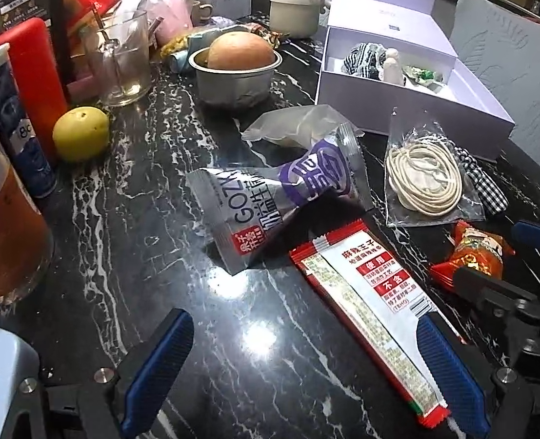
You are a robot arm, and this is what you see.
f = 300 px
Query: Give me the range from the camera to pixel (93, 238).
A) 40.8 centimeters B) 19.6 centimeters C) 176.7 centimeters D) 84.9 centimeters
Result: B
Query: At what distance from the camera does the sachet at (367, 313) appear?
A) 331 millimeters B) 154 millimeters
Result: B
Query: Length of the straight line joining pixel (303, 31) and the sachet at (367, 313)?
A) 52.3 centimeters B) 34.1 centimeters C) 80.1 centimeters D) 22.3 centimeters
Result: A
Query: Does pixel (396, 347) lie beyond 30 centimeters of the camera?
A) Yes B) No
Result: B
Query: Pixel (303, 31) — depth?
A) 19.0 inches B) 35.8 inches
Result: A
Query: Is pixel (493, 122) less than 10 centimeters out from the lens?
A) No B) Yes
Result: A
